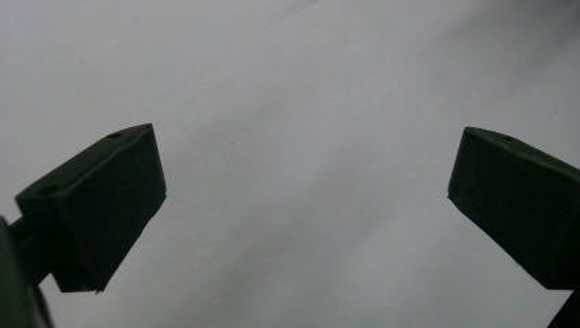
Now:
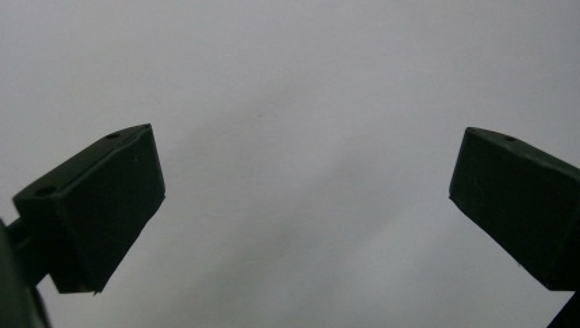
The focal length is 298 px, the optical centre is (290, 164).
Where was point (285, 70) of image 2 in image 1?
[259, 95]
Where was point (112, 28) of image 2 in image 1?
[84, 53]
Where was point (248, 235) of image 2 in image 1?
[218, 271]
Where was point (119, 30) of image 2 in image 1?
[91, 55]
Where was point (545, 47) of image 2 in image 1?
[517, 68]
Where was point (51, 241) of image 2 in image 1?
on the gripper
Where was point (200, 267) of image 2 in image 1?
[168, 307]
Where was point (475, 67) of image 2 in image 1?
[450, 90]
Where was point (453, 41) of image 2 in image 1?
[428, 63]
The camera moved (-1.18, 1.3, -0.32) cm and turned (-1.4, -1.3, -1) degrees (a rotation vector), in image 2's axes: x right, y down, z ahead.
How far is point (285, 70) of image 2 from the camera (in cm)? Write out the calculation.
Same point in image 1: (259, 95)
Lens distortion: small
With the camera's turn undone = (259, 95) rotated by (1.4, 1.3, 1) degrees = (267, 87)
Parallax in x = 267 − 285 = -18 px
Pixels from centre = 267 − 290 = -23 px
Depth = (focal length × move right − pixels from centre × move ahead) ÷ parallax = (298 × (-1.18) − (-23) × (-0.32)) ÷ (-18) = (-351.64 − 7.36) ÷ (-18) = -359 ÷ (-18) = 19.9 cm
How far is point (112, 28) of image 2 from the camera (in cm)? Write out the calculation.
Same point in image 1: (84, 53)
Lens distortion: small
With the camera's turn undone = (84, 53) rotated by (1.4, 1.3, 1) degrees = (94, 43)
Parallax in x = 94 − 112 = -18 px
Pixels from centre = 94 − 290 = -196 px
Depth = (focal length × move right − pixels from centre × move ahead) ÷ parallax = (298 × (-1.18) − (-196) × (-0.32)) ÷ (-18) = (-351.64 − 62.72) ÷ (-18) = -414.36 ÷ (-18) = 23.0 cm
